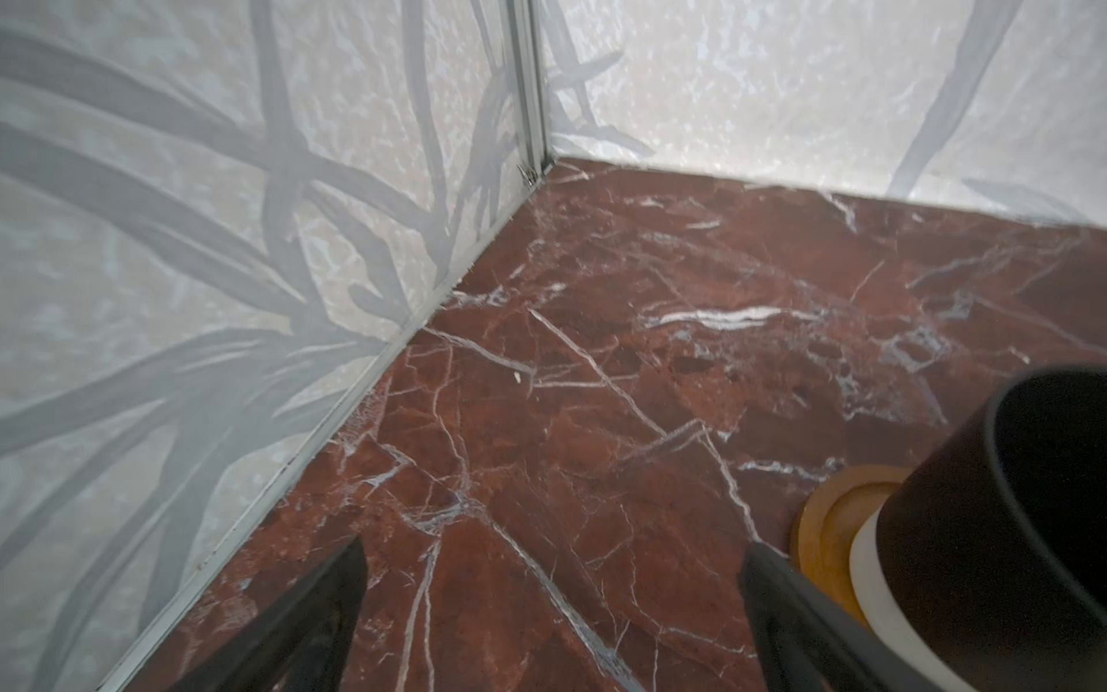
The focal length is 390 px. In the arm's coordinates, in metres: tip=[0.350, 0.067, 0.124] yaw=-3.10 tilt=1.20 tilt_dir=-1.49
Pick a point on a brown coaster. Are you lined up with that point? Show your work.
Brown coaster: pixel (851, 496)
Going straight down, the gripper lands at: (574, 641)
Offset right in the image ~ 0.144 m
Offset up in the image ~ 0.053 m
Image right, in the arm's axes = (cos(yaw), sin(yaw)) = (cos(-3.10), sin(-3.10)) = (-0.999, -0.042)
Image up, in the arm's axes = (-sin(yaw), cos(yaw)) = (0.042, -0.999)
Move = offset right * image right + offset up * image up = 0.144 * (-0.999, -0.042) + 0.053 * (0.042, -0.999) = (-0.142, -0.059) m
Goal = tip + move = (0.350, 0.067) + (-0.142, -0.059) = (0.208, 0.008) m
Length of the move = sqrt((-0.142)**2 + (-0.059)**2) = 0.154 m
Lined up (within 0.02 m)? 0.154 >= 0.02, so no
